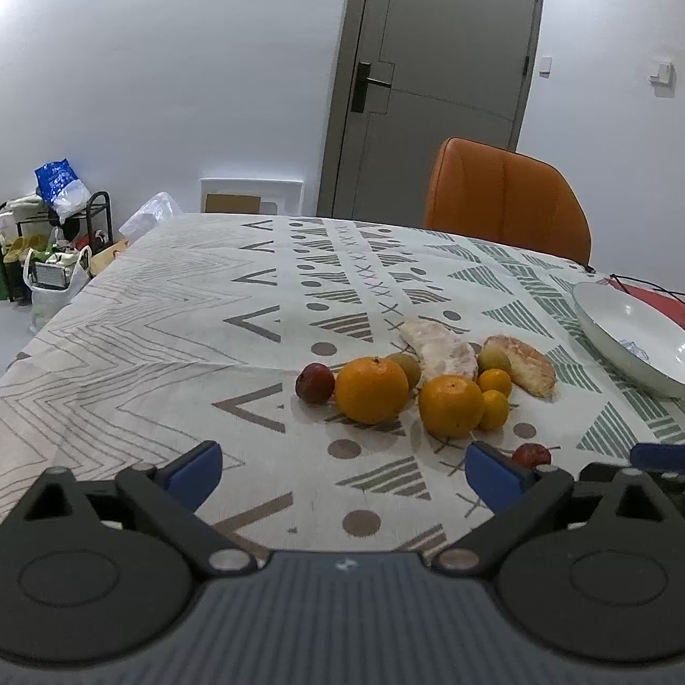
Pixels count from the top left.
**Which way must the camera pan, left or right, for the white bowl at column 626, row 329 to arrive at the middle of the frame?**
right

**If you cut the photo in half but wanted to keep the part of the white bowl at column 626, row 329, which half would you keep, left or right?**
right

